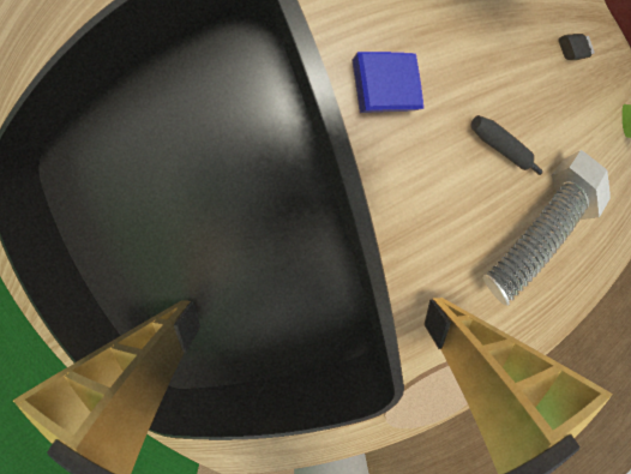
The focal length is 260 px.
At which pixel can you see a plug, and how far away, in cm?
(504, 143), 7.8 cm

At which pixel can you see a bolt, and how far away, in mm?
(552, 225), 81 mm

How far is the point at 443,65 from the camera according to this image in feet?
0.246

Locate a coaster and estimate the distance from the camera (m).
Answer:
[427,399], 0.143 m

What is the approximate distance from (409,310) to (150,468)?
352mm

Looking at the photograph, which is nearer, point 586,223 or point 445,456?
point 586,223

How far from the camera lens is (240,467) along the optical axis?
19.0 cm

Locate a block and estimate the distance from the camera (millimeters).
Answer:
(388, 82), 68 millimeters

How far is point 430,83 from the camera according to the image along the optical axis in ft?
0.255

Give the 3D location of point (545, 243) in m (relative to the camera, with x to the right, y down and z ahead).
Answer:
(0.103, 0.003, 0.082)

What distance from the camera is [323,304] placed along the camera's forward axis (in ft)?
0.345

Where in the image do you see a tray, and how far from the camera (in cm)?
[203,203], 8.6 cm

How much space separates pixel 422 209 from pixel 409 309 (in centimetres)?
4.9

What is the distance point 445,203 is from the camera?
9.6 centimetres

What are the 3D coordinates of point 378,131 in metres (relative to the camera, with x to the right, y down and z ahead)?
(0.023, -0.038, 0.084)

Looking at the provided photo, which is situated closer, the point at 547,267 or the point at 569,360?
the point at 547,267

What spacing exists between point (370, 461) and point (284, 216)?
1.697ft

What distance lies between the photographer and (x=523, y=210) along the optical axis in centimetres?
9.9

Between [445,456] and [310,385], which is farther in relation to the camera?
[445,456]

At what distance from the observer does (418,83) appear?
2.67 inches

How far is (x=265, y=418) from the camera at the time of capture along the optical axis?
9.8cm

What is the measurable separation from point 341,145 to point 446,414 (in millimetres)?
227
